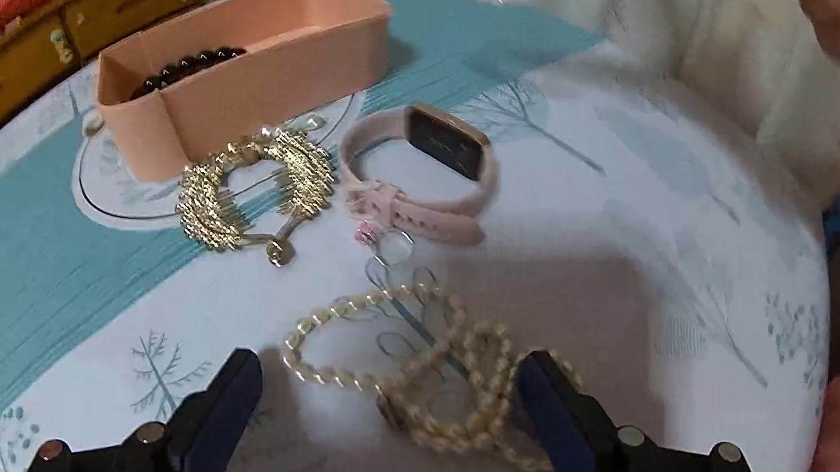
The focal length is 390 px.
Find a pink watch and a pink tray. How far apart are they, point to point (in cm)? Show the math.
Pink watch: pixel (430, 131), depth ≈ 16.6 cm
Pink tray: pixel (316, 37), depth ≈ 16.9 cm
Gap in the image plane ≈ 7.7 cm
Depth gap = 16.9 − 16.6 = 0.3 cm
Distance = √(gap in the image plane² + depth gap²) = √(7.7² + 0.3²) = 7.7 cm
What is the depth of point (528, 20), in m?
0.299
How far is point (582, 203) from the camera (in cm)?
16.1
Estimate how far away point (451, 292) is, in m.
0.136
